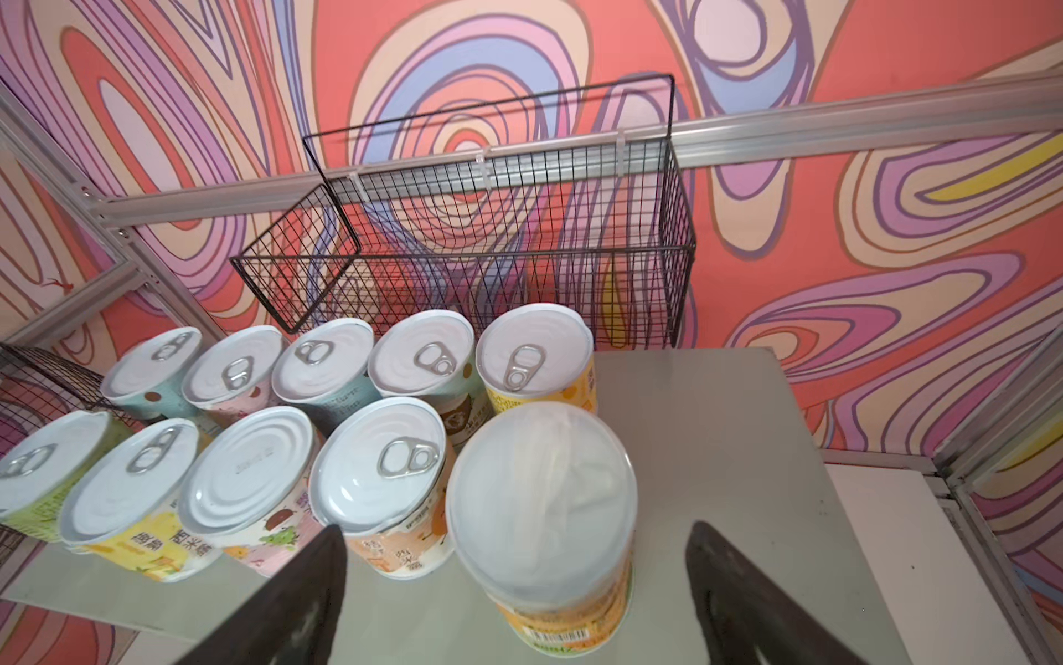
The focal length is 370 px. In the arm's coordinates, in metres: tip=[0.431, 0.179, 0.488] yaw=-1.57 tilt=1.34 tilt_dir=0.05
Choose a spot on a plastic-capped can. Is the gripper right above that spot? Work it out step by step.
Plastic-capped can: pixel (540, 460)
Spot straight below the gripper: (530, 599)
Offset right in the image ~ 0.007 m
Offset up in the image ~ 0.043 m
Image right, in the arm's axes = (cos(yaw), sin(yaw)) = (cos(-1.57), sin(-1.57)) = (0.001, -1.000)
Image up, in the arm's axes = (-sin(yaw), cos(yaw)) = (1.000, 0.001)
Move = offset right * image right + offset up * image up = 0.007 * (0.001, -1.000) + 0.043 * (1.000, 0.001) = (0.043, -0.007) m
Goal = tip + move = (0.431, 0.179) + (0.043, -0.007) = (0.474, 0.172) m
Distance to move = sqrt(0.043**2 + (-0.007)**2) = 0.044 m
Lined up (within 0.02 m)? 0.044 >= 0.02, so no
